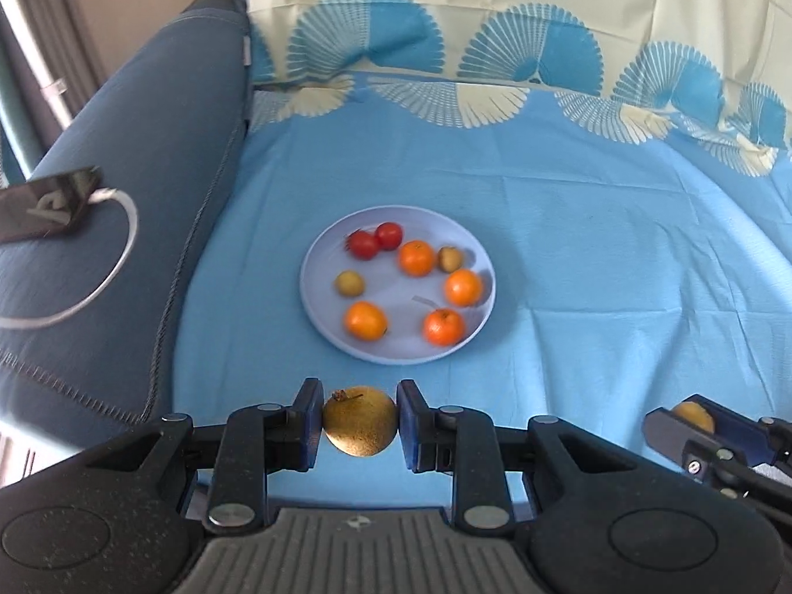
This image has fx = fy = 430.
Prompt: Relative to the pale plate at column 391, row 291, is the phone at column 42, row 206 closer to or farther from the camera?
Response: closer

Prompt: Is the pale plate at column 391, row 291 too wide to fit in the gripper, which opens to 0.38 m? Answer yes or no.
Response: no

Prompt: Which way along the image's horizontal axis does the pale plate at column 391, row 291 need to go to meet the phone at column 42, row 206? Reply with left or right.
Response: left

